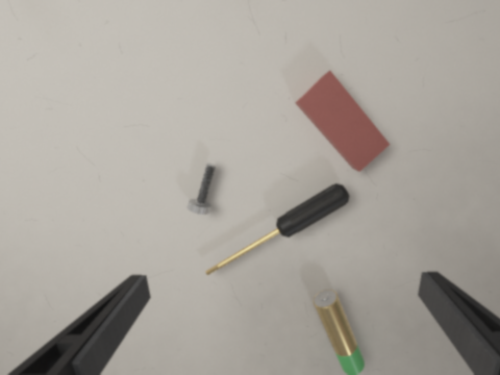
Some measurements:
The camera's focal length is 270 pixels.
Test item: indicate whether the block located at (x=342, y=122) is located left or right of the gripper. I'd say right.
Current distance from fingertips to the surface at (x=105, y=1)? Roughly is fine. roughly 17 centimetres
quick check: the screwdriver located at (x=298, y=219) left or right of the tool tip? I'm going with right.
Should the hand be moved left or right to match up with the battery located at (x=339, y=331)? Right.
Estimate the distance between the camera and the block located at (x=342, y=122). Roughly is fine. 16 centimetres.
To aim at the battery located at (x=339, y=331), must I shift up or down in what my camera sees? It has to go down to point at the battery located at (x=339, y=331).
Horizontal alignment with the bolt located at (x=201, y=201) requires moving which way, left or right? Left for the bolt located at (x=201, y=201).
